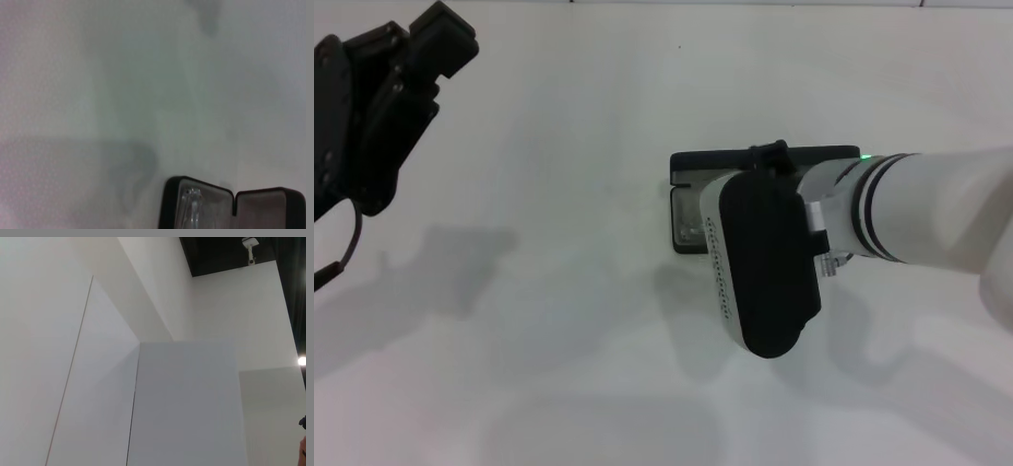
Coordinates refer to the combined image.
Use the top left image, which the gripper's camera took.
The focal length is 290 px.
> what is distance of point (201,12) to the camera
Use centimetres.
30.4 cm
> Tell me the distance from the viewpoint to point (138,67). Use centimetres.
23.6 cm
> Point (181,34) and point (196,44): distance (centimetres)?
2.2 cm
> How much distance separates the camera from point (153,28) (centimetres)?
25.5 cm
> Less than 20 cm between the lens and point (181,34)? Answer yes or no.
no
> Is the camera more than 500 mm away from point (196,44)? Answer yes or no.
no
